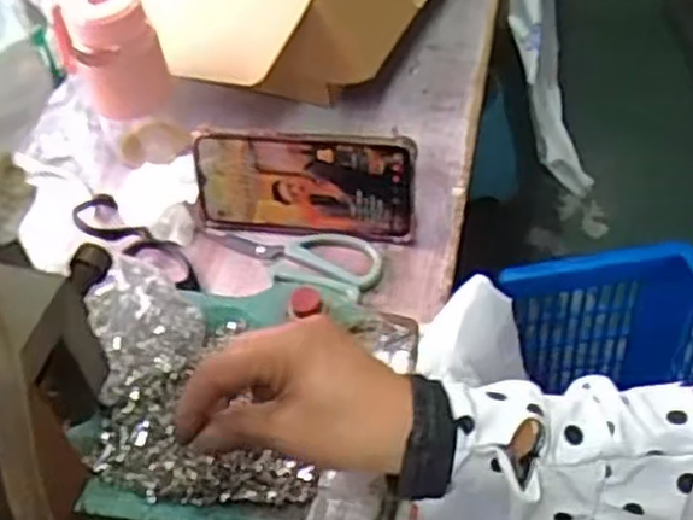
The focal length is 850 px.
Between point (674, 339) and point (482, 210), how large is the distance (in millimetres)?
622

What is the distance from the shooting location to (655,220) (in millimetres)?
1678

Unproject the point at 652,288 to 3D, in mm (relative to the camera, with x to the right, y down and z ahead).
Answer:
(385, 36, 1073)

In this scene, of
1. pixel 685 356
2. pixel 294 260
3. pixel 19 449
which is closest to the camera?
pixel 19 449

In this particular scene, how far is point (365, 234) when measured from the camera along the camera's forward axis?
647 millimetres

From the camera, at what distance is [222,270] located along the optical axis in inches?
25.55

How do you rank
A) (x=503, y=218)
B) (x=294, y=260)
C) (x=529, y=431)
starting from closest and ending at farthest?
(x=529, y=431) → (x=294, y=260) → (x=503, y=218)

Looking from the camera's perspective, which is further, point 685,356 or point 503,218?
point 503,218

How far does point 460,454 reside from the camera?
37.2 cm

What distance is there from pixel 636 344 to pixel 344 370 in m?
0.889

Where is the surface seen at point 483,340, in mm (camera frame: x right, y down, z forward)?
(94, 55, 584)

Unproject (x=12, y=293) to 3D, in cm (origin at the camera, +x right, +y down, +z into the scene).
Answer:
(-8.7, 0.9, 22.4)

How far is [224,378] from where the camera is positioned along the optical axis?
0.386m

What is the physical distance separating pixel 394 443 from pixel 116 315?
7.99 inches

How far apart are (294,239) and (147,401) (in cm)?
20.9

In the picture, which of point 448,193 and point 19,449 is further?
point 448,193

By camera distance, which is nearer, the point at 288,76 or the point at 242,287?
the point at 242,287

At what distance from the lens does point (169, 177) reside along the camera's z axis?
2.311 ft

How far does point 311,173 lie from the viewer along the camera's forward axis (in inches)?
24.67

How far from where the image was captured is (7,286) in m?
0.226

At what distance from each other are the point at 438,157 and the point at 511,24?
38.7 centimetres

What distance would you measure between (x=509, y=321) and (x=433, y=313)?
0.178 ft

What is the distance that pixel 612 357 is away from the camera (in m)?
1.193
